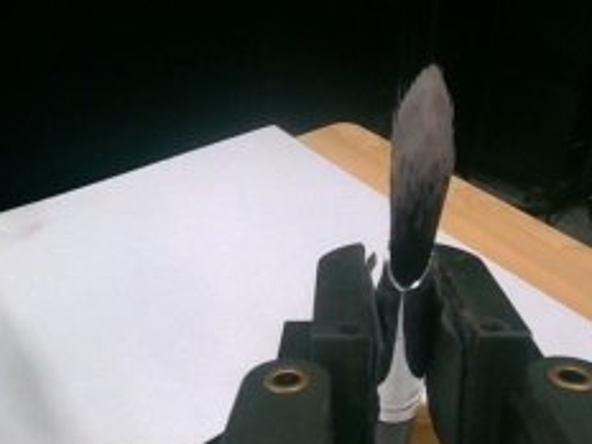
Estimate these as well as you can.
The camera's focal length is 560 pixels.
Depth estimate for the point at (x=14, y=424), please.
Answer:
Roughly 32.0 cm.
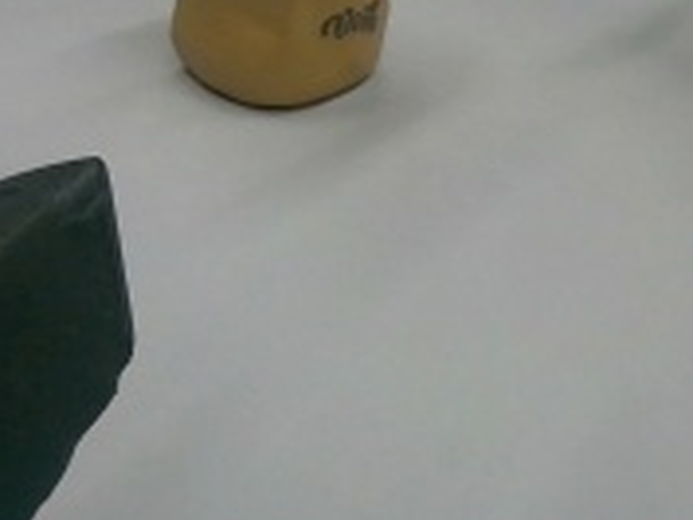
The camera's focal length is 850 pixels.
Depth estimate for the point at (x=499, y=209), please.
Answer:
Roughly 29.3 cm.
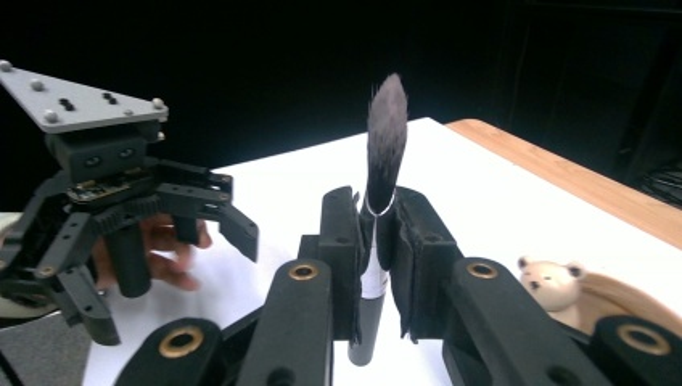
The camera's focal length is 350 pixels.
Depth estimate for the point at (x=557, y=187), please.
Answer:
Roughly 41.9 cm.
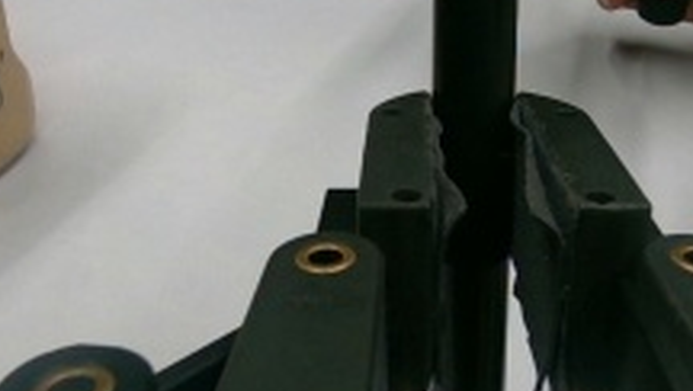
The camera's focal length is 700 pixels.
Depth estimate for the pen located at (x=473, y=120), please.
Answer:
Roughly 9.2 cm.
